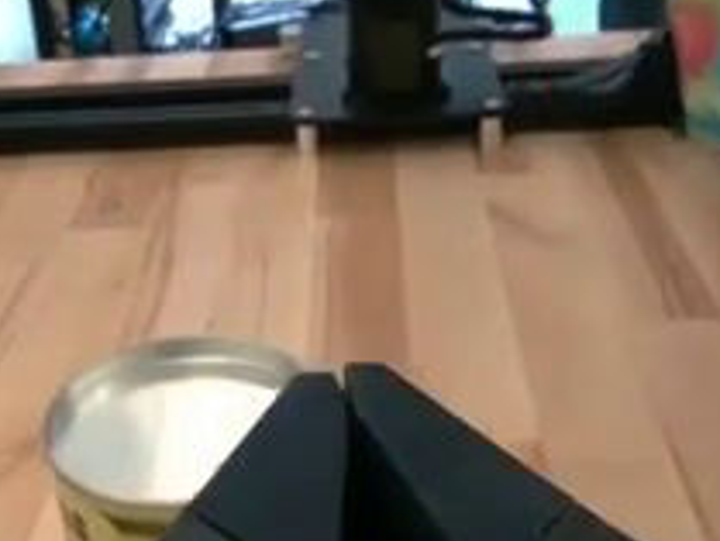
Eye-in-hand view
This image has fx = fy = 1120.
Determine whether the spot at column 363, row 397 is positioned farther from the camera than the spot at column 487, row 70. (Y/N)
N
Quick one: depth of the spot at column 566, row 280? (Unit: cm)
51.7
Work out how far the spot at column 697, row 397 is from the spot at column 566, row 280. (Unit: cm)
9.9
